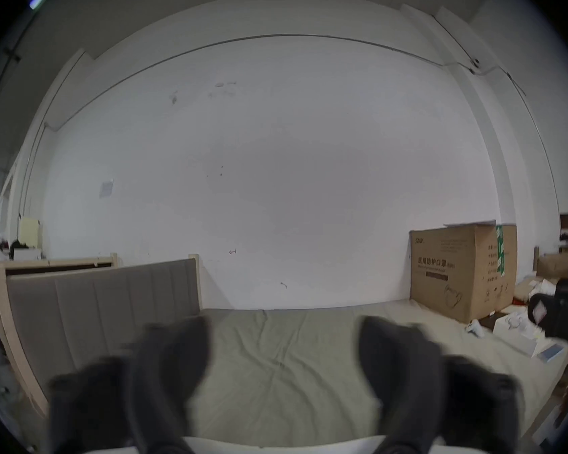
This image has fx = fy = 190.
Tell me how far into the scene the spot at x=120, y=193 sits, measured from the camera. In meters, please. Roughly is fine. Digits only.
1.33
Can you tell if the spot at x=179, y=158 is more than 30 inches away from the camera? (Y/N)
Y
